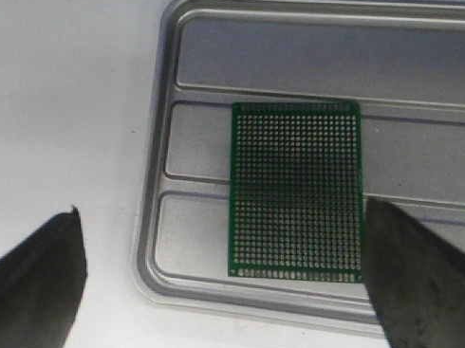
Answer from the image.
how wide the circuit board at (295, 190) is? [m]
About 0.061 meters.

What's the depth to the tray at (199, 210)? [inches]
Depth: 8.7 inches.

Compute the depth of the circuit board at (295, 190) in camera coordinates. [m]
Roughly 0.217 meters from the viewpoint.

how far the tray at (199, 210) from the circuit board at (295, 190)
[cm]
I get 4.6 centimeters.

